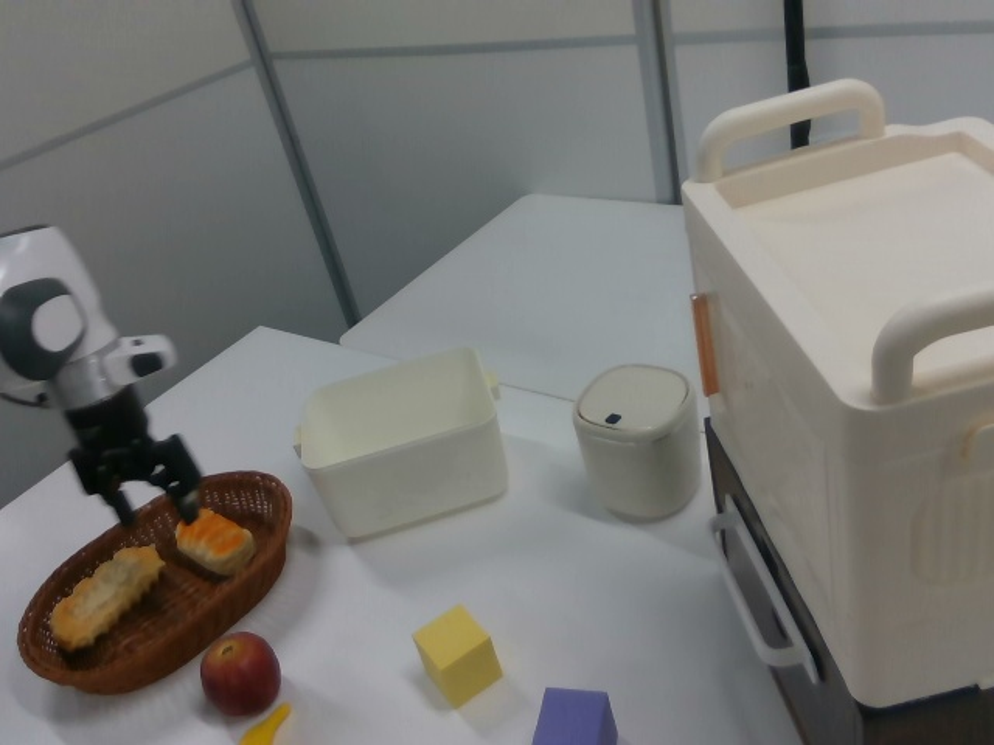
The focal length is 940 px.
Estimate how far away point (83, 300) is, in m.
0.932
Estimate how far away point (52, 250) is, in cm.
90.7
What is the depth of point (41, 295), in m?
0.859
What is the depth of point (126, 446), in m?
0.999
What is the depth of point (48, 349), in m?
0.853
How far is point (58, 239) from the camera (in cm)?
91.9
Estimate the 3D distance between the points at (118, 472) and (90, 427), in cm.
7.8
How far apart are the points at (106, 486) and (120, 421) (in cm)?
10.2
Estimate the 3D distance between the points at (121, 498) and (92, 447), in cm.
11.0
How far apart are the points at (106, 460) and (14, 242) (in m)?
0.257
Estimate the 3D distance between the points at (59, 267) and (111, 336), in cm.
8.9
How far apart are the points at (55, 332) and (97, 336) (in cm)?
8.5
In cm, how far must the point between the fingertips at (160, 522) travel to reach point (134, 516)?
4.5
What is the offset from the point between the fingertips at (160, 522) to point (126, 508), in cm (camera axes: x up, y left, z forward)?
1.4, 4.4, 1.3
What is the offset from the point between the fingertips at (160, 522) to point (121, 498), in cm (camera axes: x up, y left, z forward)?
2.5, 4.7, 0.8
